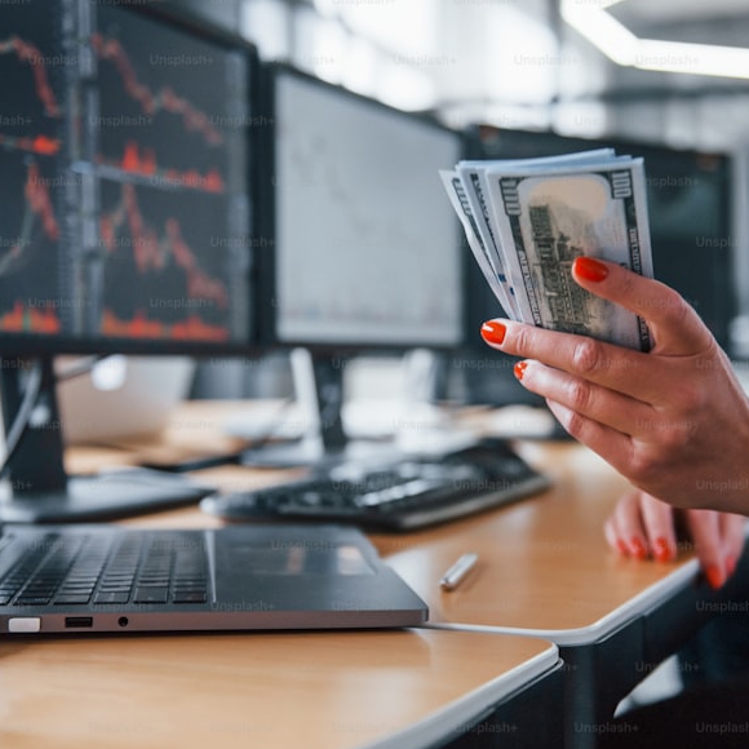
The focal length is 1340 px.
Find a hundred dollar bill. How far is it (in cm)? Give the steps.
Location: (572, 233)
Edges: (541, 168), (619, 344)
Apparent size = √((619 - 541)² + (344 - 168)²) = 193 px
Actual size ≈ 11.0 cm
Depth = focal length · actual size / apparent size = 1340 · 11.0 / 193 = 76.4 cm
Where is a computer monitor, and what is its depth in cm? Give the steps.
Location: (354, 240)
Edges: (342, 446), (354, 93)
Apparent size = √((354 - 342)² + (446 - 93)²) = 353 px
Actual size ≈ 40.8 cm
Depth = focal length · actual size / apparent size = 1340 · 40.8 / 353 = 154.9 cm
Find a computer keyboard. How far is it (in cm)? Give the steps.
Location: (394, 490)
Edges: (205, 510), (541, 474)
Apparent size = √((541 - 205)² + (510 - 474)²) = 338 px
Actual size ≈ 29.9 cm
Depth = focal length · actual size / apparent size = 1340 · 29.9 / 338 = 118.5 cm
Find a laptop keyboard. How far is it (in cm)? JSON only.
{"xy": [109, 571], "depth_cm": 88.7}
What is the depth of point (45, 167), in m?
1.165
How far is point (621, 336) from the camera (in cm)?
82.0
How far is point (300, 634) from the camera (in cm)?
82.5
